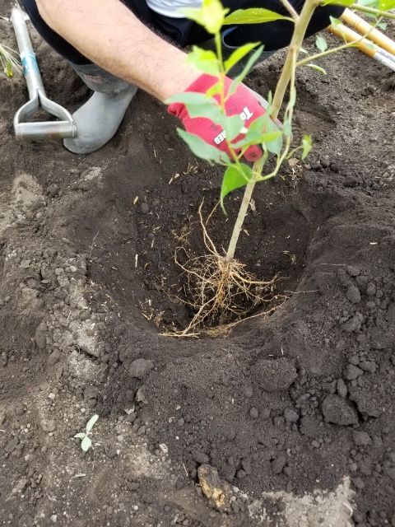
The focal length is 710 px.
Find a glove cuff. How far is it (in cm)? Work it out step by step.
Pixel: (192, 88)
Edges: (171, 114), (212, 75)
Size in the image = √((212 − 171)² + (114 − 75)²) = 57 px
Actual size ≈ 9.4 cm
Depth = focal length × actual size / size in the image = 710 × 9.4 / 57 = 117.1 cm
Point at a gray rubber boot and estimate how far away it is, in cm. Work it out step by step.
Pixel: (99, 109)
Edges: (85, 153), (110, 73)
Size in the image = √((110 − 85)² + (153 − 73)²) = 84 px
Actual size ≈ 18.0 cm
Depth = focal length × actual size / size in the image = 710 × 18.0 / 84 = 152.1 cm
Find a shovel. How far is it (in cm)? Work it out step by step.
Pixel: (37, 94)
Edges: (14, 8), (48, 138)
Size in the image = √((48 − 14)² + (138 − 8)²) = 134 px
Actual size ≈ 28.4 cm
Depth = focal length × actual size / size in the image = 710 × 28.4 / 134 = 150.5 cm
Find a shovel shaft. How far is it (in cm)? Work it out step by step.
Pixel: (26, 53)
Edges: (15, 7), (35, 95)
Size in the image = √((35 − 15)² + (95 − 7)²) = 90 px
Actual size ≈ 20.3 cm
Depth = focal length × actual size / size in the image = 710 × 20.3 / 90 = 160.1 cm
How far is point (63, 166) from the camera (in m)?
1.493
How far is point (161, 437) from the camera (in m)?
1.132
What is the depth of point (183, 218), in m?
1.452
